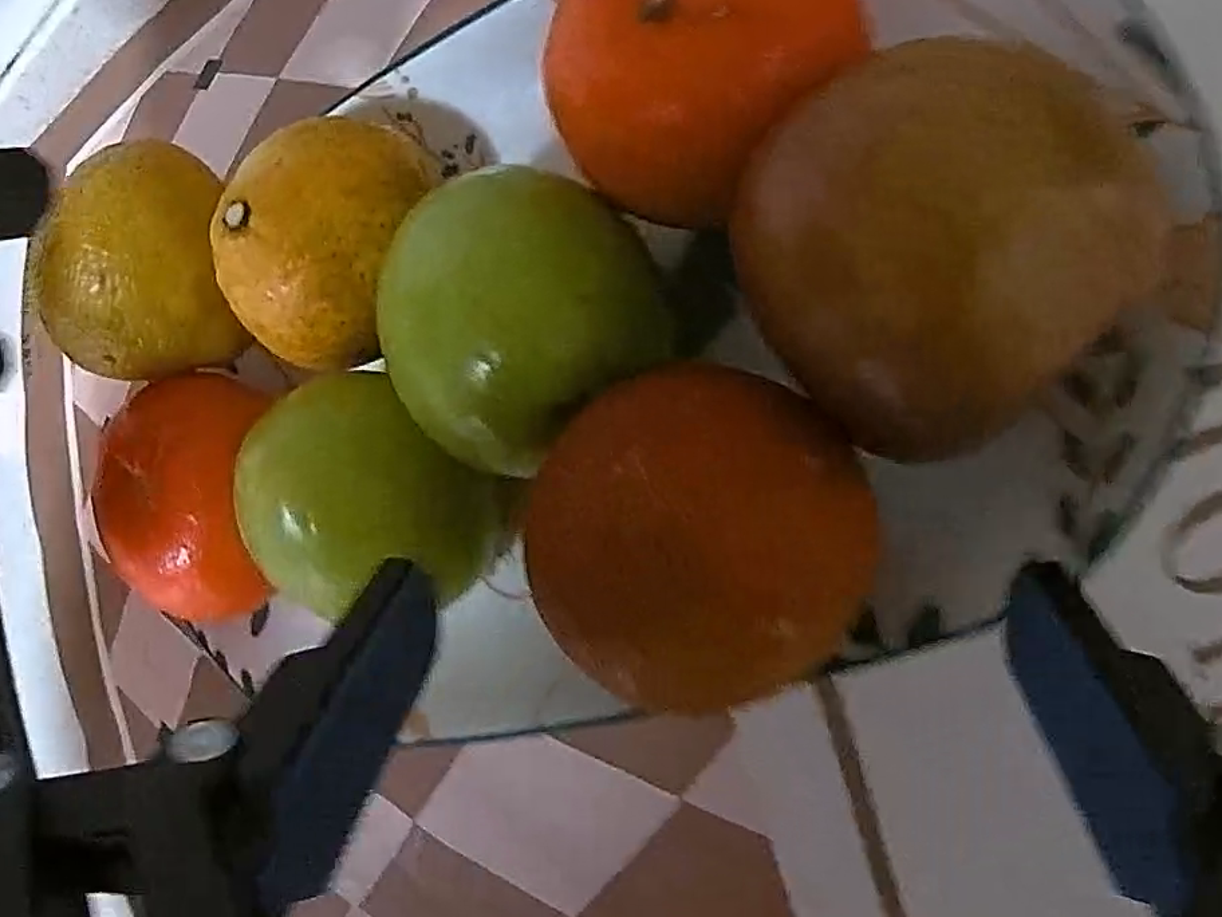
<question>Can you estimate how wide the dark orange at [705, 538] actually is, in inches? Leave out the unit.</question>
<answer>2.0</answer>
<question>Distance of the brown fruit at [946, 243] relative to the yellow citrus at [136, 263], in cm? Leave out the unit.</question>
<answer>17.1</answer>
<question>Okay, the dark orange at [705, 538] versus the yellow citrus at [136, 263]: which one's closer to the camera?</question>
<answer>dark orange</answer>
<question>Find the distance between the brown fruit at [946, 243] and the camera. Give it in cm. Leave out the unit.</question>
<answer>9.6</answer>
